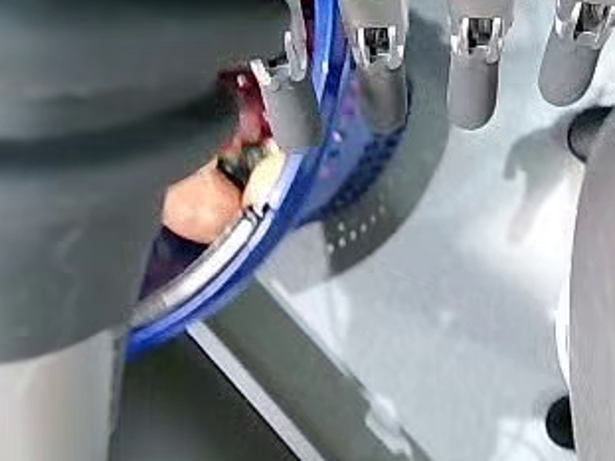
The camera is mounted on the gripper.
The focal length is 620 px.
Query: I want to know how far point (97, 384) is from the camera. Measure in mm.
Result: 76 millimeters
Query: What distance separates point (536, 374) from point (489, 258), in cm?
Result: 14.2 centimeters
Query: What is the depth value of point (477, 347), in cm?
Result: 67.8 centimeters
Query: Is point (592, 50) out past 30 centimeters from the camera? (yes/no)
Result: no
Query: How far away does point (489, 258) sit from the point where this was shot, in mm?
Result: 663 millimeters
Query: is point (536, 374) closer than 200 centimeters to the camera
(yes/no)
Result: yes
